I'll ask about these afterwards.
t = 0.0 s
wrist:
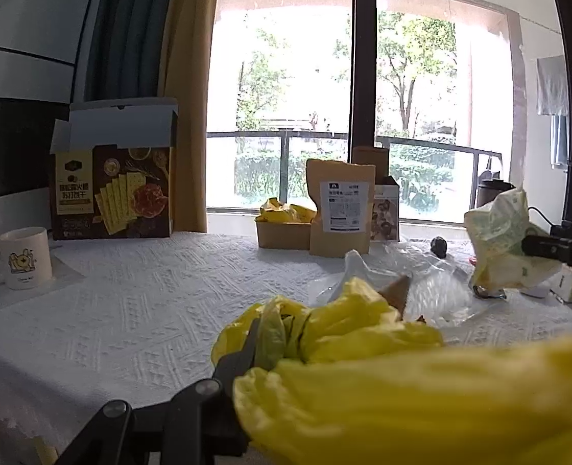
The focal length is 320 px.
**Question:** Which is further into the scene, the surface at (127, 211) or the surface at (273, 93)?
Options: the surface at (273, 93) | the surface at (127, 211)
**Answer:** the surface at (273, 93)

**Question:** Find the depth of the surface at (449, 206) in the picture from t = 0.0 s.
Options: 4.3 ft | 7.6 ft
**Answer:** 7.6 ft

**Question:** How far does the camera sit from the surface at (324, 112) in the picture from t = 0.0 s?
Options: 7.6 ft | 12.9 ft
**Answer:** 7.6 ft

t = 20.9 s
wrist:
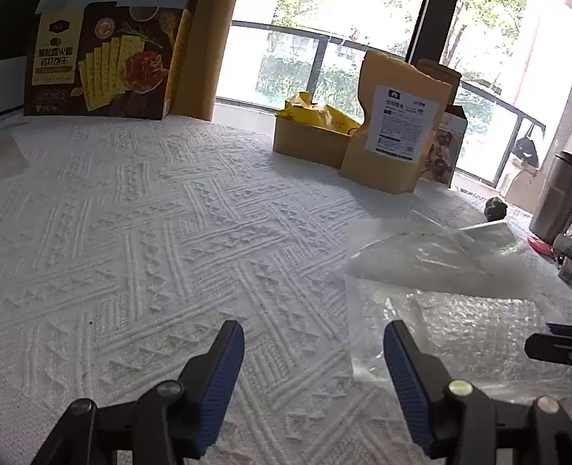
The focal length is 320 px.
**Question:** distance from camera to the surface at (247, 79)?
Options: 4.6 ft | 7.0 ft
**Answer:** 7.0 ft

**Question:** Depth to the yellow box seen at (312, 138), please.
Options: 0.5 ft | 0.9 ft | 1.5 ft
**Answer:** 1.5 ft

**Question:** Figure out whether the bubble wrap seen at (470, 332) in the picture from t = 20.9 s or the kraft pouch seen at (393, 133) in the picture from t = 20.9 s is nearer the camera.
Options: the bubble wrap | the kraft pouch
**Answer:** the bubble wrap

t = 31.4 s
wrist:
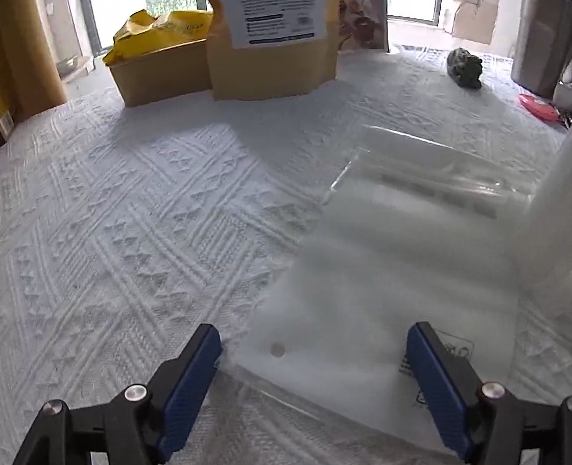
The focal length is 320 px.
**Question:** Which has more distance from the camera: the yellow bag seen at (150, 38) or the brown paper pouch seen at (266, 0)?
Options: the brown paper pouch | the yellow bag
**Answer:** the yellow bag

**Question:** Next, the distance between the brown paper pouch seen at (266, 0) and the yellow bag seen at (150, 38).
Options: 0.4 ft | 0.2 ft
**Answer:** 0.4 ft

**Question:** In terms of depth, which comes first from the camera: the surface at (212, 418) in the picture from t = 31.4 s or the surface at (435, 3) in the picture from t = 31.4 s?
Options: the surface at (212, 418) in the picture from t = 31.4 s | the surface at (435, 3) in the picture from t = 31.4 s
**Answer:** the surface at (212, 418) in the picture from t = 31.4 s

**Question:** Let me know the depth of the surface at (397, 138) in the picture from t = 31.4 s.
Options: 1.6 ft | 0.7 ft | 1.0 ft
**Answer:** 0.7 ft

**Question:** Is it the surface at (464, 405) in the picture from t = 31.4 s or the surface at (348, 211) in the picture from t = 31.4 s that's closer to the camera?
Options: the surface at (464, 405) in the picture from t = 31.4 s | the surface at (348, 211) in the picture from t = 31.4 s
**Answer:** the surface at (464, 405) in the picture from t = 31.4 s

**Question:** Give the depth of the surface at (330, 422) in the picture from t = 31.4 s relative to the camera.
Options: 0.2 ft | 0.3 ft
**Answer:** 0.3 ft

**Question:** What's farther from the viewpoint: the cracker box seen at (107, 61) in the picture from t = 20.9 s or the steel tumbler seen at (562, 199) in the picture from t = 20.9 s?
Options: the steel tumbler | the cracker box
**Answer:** the cracker box

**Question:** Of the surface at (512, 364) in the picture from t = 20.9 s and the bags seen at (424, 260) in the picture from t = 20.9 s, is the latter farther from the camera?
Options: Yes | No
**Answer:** Yes

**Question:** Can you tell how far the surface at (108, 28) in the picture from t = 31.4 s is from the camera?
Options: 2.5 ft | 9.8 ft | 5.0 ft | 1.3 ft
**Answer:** 5.0 ft

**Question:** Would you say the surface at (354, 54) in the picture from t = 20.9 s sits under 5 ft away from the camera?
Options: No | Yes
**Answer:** No

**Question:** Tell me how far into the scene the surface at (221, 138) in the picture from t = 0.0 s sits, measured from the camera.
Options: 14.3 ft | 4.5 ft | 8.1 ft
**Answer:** 8.1 ft

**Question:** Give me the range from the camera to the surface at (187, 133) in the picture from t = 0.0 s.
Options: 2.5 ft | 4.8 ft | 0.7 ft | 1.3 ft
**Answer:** 2.5 ft

